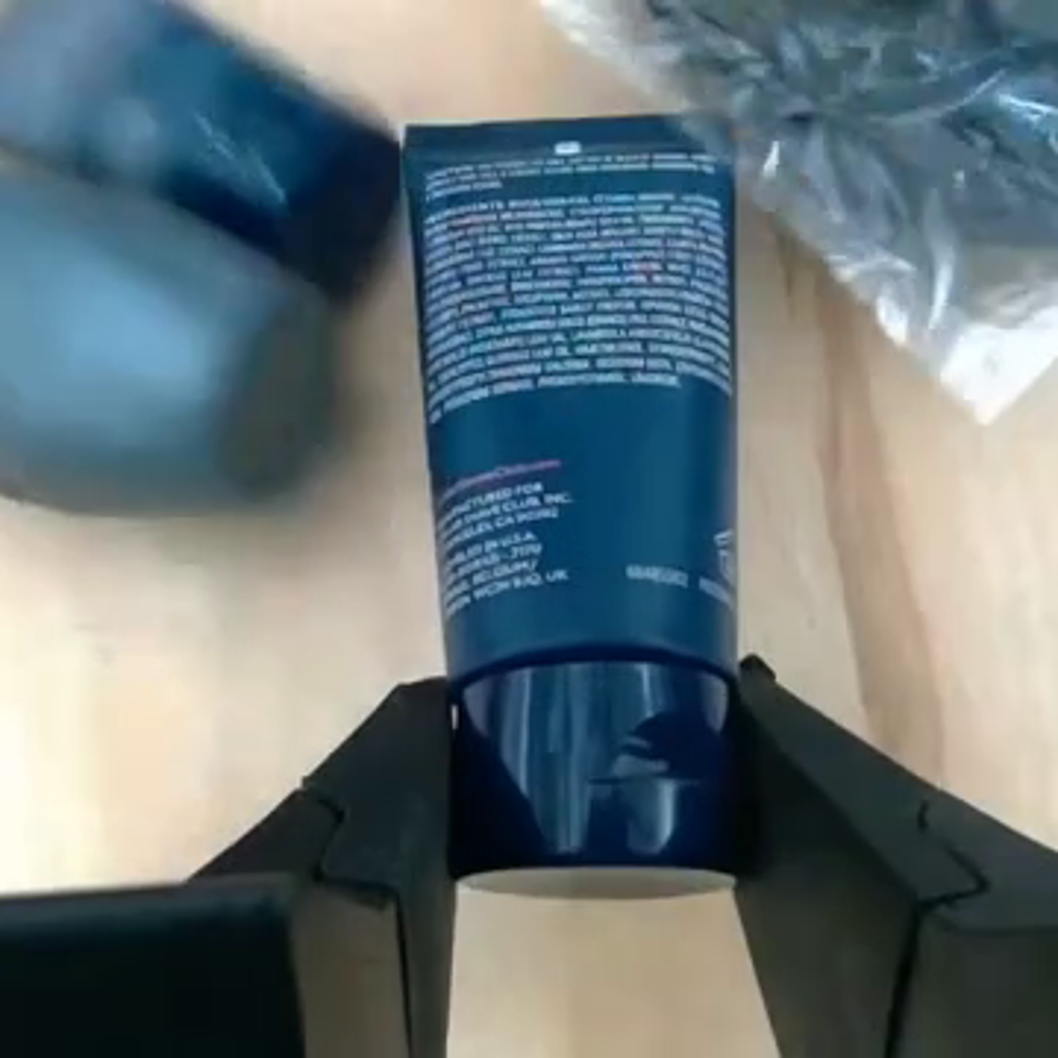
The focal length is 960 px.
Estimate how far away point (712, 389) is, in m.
0.094
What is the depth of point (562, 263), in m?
0.093
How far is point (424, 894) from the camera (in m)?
0.067
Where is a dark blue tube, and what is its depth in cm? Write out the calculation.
Location: (568, 210)
Endpoints: (437, 514), (733, 500)
Size in pixels = √((733 - 437)² + (514 - 500)²) = 296 px
Real size ≈ 2.9 cm
Distance from the camera = focal length · real size / size in pixels = 960 · 2.9 / 296 = 9.4 cm
